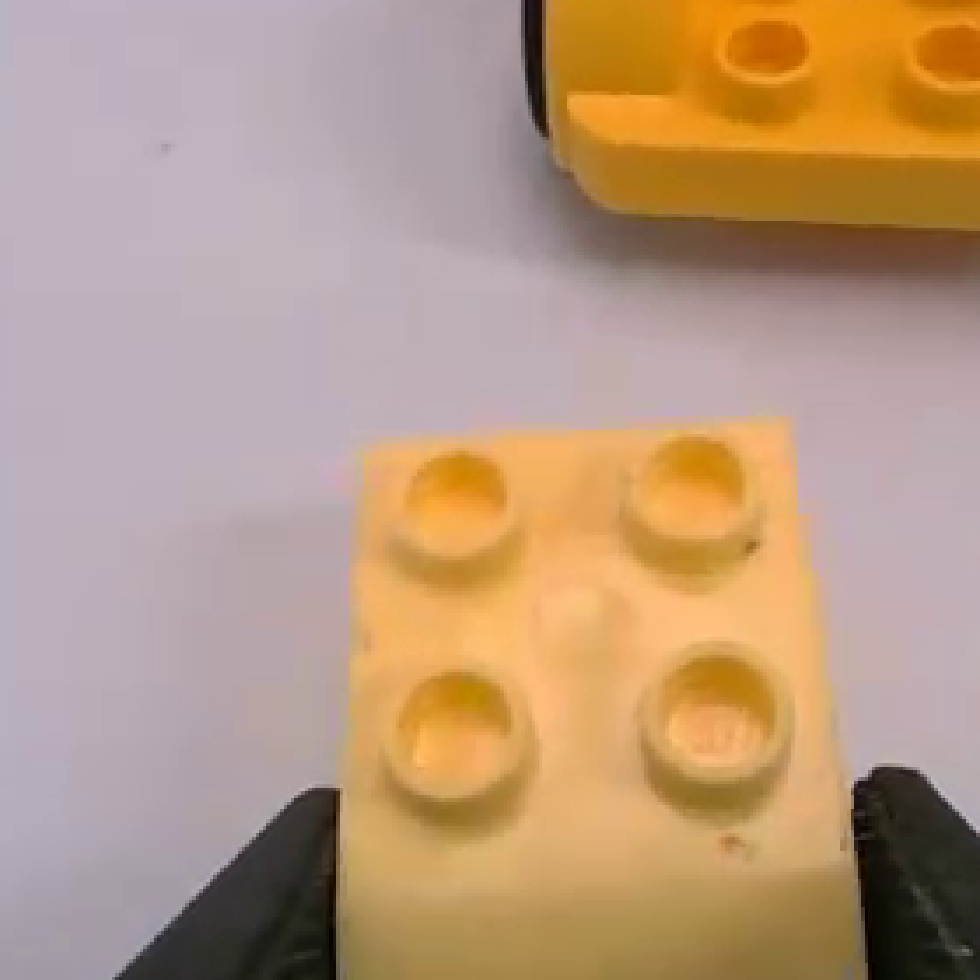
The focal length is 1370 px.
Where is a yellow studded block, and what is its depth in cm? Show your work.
Position in the image: (600, 904)
Edges: (344, 805), (845, 805)
Size in the image = 845 - 344 = 501 px
True size ≈ 3.1 cm
Depth = focal length * true size / size in the image = 1370 * 3.1 / 501 = 8.5 cm
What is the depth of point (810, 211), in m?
0.121
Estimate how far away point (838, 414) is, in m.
0.125
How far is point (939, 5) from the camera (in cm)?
12.3
